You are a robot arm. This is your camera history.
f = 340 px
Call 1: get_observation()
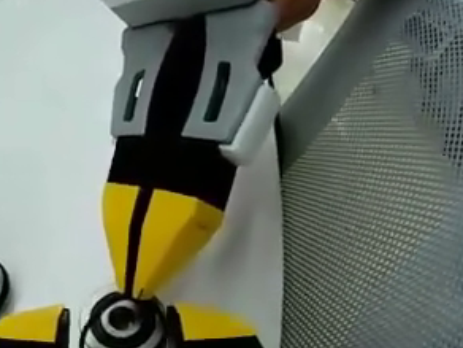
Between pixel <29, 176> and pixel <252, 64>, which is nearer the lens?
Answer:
Pixel <252, 64> sits closer.
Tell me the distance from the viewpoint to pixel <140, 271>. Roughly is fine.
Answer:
The camera is 13 cm from pixel <140, 271>.
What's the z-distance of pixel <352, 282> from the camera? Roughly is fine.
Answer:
I'd say 20 cm.
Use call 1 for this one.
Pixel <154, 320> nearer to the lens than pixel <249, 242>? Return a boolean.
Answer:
true
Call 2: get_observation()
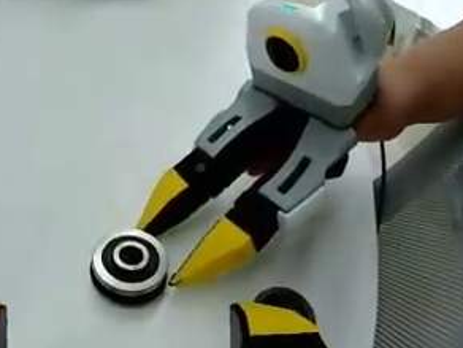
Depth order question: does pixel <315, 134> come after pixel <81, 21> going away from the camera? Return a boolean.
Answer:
false
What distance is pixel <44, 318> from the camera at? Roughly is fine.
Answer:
Roughly 14 cm from the viewpoint.
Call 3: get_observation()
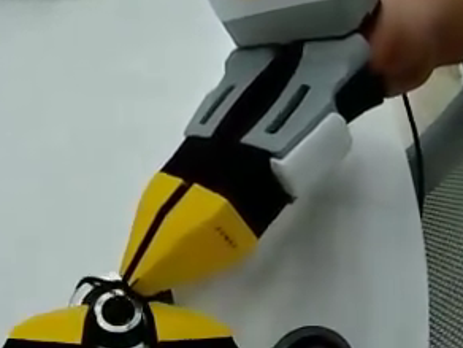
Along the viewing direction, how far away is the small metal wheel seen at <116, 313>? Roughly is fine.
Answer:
12 cm or so.
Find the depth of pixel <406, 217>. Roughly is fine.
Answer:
It's about 22 cm away.
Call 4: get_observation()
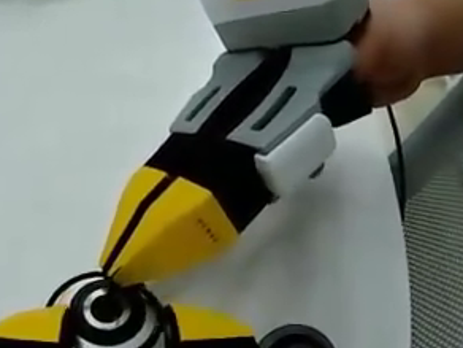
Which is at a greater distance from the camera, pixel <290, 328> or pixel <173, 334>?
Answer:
Pixel <290, 328>, I'd say.
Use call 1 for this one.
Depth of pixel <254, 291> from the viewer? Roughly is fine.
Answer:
19 cm or so.
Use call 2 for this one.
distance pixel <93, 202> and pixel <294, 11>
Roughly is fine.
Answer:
Looks like 17 cm.
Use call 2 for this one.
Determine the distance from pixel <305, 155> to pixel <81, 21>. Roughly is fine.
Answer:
Somewhere around 49 cm.
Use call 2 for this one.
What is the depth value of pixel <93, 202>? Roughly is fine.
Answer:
Maybe 21 cm.
